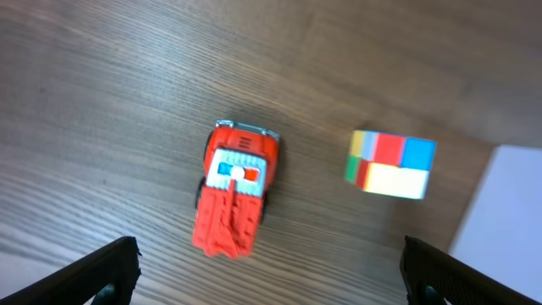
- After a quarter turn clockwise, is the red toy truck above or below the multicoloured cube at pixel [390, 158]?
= above
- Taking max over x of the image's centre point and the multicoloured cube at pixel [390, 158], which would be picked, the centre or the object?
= the object
